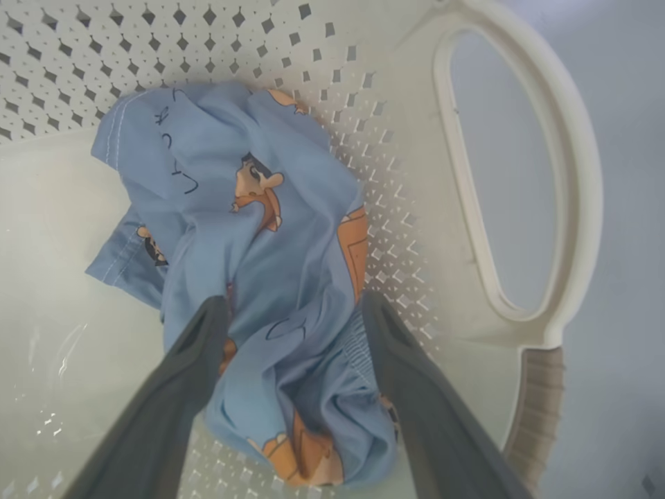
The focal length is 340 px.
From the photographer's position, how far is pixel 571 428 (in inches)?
12.24

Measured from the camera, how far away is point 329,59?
0.433ft

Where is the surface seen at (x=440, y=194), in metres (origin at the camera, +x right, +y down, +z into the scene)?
(0.037, -0.019, 0.120)

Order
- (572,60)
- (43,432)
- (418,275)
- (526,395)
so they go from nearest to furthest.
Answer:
1. (526,395)
2. (418,275)
3. (43,432)
4. (572,60)

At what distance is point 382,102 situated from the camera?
0.423ft

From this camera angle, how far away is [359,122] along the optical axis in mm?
141

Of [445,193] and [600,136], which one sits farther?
[600,136]

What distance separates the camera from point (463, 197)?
0.369 feet

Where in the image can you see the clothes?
(250, 228)

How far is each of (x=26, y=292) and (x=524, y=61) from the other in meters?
0.251

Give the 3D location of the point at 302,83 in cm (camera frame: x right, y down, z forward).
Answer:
(-1.3, -7.1, 14.4)

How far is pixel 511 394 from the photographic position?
0.115 meters

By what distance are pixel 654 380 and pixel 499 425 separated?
1.185ft

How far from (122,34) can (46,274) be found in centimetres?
14.2

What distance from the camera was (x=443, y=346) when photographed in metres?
0.140

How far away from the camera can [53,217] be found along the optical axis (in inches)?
6.88

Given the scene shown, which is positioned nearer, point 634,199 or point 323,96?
point 323,96

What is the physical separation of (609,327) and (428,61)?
13.84 inches
